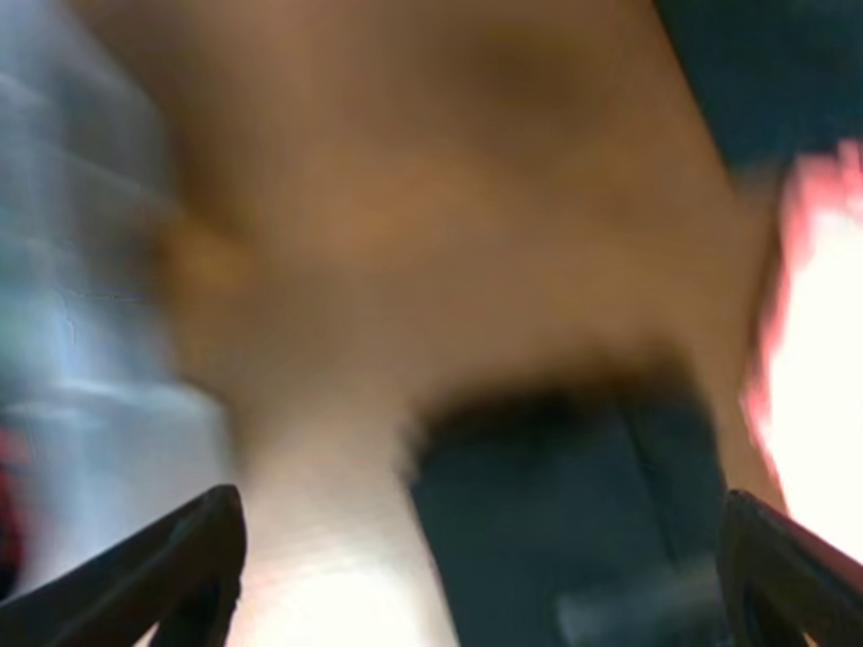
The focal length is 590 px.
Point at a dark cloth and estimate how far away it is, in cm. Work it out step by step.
Pixel: (567, 491)
Edge pixels: (434, 556), (715, 462)
Span in the image = sqrt((715 - 434)**2 + (556 - 462)**2) = 296 px
Actual span ~ 13.5 cm
Depth = focal length * actual span / span in the image = 590 * 13.5 / 296 = 26.9 cm
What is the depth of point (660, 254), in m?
0.302
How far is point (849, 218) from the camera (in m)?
0.277
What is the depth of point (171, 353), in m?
0.293
